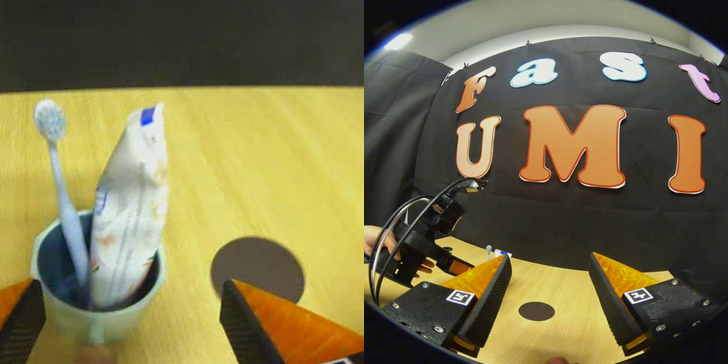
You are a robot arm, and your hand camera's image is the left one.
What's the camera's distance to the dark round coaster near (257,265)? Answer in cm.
around 33.1cm
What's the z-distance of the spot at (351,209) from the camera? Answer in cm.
around 41.1cm
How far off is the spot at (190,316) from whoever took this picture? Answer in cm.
around 28.5cm
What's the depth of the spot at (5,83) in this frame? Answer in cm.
around 43.0cm
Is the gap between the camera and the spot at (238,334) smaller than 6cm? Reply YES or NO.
NO
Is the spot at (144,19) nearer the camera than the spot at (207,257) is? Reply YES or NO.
NO
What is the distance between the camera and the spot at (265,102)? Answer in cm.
around 54.0cm
